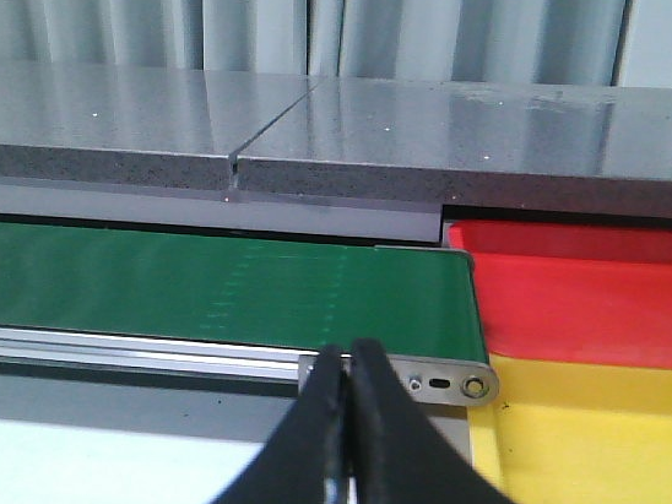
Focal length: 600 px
* **the spot at pixel (402, 253) depth (from camera):** 475 millimeters
* **camera-to-spot at pixel (538, 445) distance:** 378 millimeters
* **camera distance difference the red tray @ (605, 293) vs the small metal bracket @ (453, 383):** 216 millimeters
* **nearer to lens (the yellow tray @ (605, 434) / the spot at pixel (321, 472)):** the spot at pixel (321, 472)
* **nearer to lens (the spot at pixel (482, 292) / the spot at pixel (177, 460)):** the spot at pixel (177, 460)
